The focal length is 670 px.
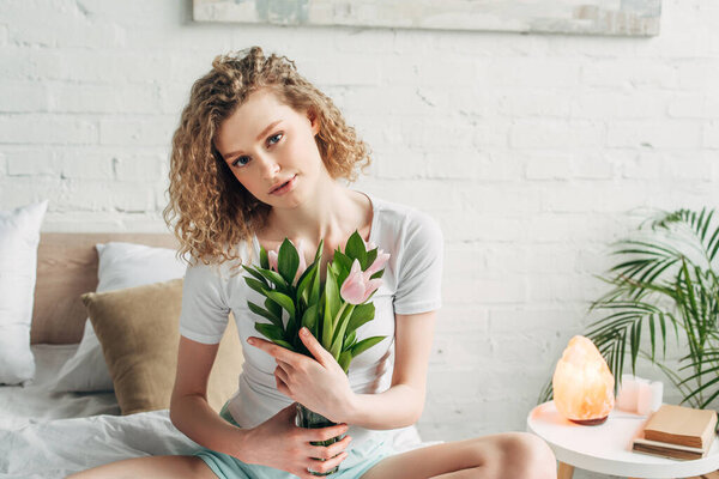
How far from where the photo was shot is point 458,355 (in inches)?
89.3

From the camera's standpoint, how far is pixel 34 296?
206 cm

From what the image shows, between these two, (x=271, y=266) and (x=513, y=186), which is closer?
(x=271, y=266)

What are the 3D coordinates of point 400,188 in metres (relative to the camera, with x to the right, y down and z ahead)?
(0.13, -0.16, 2.17)

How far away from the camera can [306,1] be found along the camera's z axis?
6.66 ft

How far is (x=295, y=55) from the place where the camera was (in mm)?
2078

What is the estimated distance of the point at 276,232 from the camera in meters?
1.35

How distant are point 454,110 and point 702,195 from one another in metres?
0.91

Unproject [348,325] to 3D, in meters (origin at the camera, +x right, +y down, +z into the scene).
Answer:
(-0.02, 0.14, 1.08)

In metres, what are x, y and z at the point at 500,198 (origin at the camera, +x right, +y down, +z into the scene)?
(0.46, -0.14, 2.21)

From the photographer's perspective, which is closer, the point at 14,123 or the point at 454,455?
the point at 454,455

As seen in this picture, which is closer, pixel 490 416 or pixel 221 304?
pixel 221 304

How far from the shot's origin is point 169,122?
208cm

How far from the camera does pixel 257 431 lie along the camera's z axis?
1.15 meters

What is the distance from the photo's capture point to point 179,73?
206 centimetres

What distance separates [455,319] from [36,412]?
50.2 inches

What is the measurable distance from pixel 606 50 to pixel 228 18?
47.7 inches

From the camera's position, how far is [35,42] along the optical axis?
201cm

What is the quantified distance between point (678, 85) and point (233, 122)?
5.55 ft

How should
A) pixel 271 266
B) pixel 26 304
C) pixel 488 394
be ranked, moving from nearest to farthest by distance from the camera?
pixel 271 266 → pixel 26 304 → pixel 488 394

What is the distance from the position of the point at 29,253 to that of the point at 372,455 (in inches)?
49.4

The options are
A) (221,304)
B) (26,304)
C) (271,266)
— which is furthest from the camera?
(26,304)

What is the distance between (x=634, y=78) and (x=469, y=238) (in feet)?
2.49
